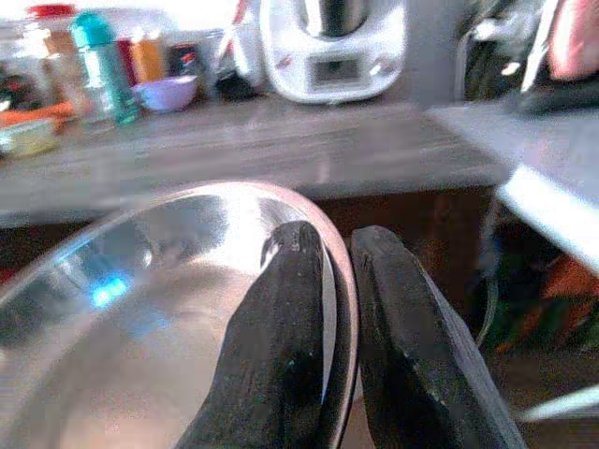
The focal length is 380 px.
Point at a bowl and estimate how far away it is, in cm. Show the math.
Position in the image: (169, 94)
Edges: (140, 100), (196, 89)
Apparent size = √((196 - 140)² + (100 - 89)²) = 57 px
Actual size ≈ 12.3 cm
Depth = focal length × actual size / apparent size = 380 × 12.3 / 57 = 82.0 cm
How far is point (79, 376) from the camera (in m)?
0.17
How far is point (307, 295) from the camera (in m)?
0.07
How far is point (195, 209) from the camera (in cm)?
17.7
